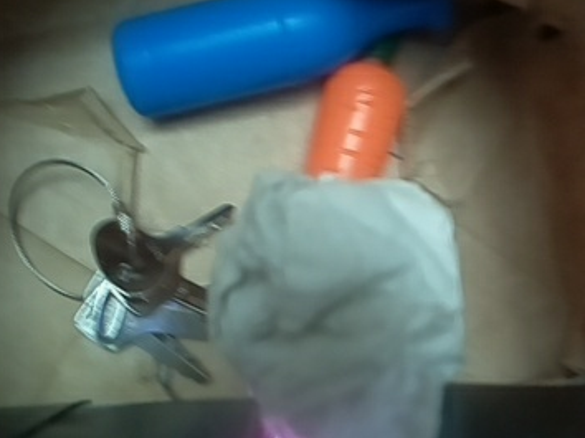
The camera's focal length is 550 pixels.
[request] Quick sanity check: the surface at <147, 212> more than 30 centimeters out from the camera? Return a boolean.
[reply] false
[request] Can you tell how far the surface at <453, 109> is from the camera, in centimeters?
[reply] Maybe 21.3 centimeters.
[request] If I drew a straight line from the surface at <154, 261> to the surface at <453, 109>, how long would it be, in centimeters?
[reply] Straight line: 12.8 centimeters.
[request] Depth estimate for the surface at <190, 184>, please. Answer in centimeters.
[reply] The depth is 20.0 centimeters.
